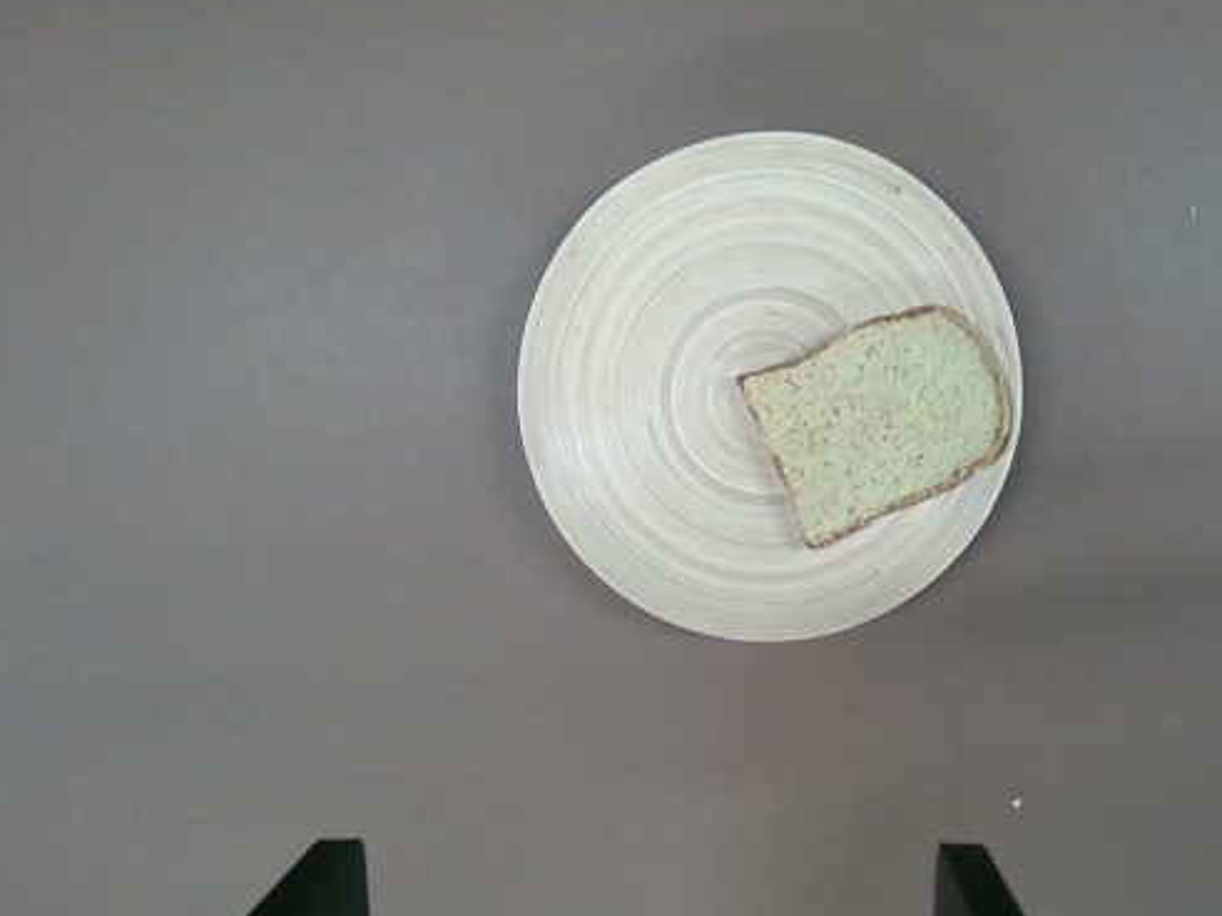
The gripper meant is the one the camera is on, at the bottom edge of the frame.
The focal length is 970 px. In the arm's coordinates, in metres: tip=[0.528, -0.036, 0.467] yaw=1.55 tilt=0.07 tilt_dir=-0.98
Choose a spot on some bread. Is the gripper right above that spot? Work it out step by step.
Bread: at (879, 419)
Where the gripper would land: (738, 540)
Error right in the picture ≈ 0.086 m
Error up in the picture ≈ 0.076 m
Picture right, in the arm's axes = (cos(yaw), sin(yaw)) = (cos(1.55), sin(1.55)) = (0.021, 1.000)
Picture up, in the arm's axes = (-sin(yaw), cos(yaw)) = (-1.000, 0.021)
Move = error right × picture right + error up × picture up = 0.086 × (0.021, 1.000) + 0.076 × (-1.000, 0.021) = (-0.074, 0.088) m
Goal = tip + move = (0.528, -0.036) + (-0.074, 0.088) = (0.454, 0.052) m
Length of the move = √((-0.074)² + 0.088²) = 0.115 m
Lined up (within 0.02 m)? 0.115 ≥ 0.02, so no
